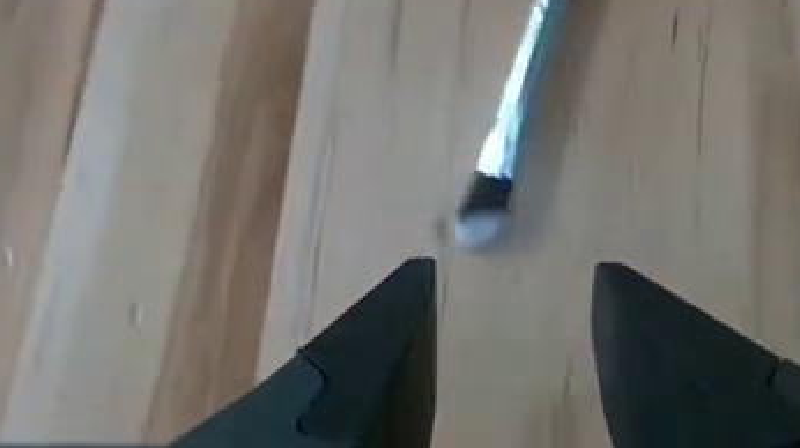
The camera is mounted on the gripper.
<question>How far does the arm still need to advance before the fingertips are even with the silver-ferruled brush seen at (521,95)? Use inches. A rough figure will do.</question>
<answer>Approximately 2 inches</answer>
